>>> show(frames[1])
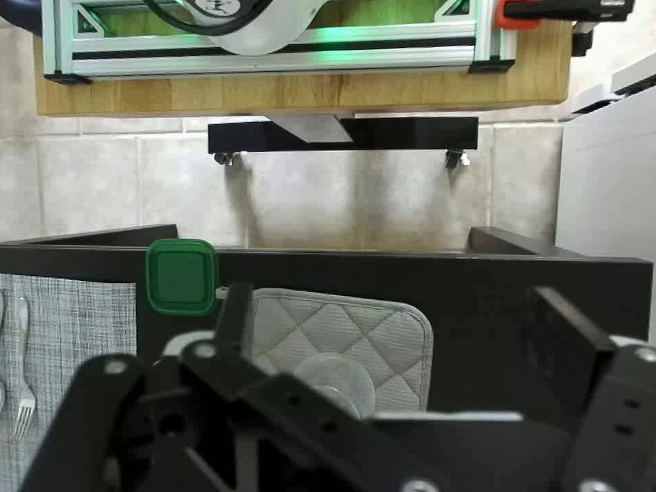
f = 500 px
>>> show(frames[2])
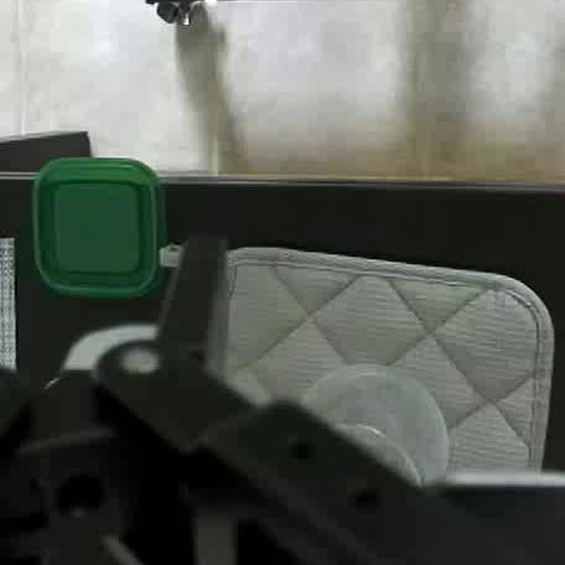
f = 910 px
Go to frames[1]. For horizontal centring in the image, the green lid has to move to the right.
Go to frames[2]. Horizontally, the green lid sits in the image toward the left.
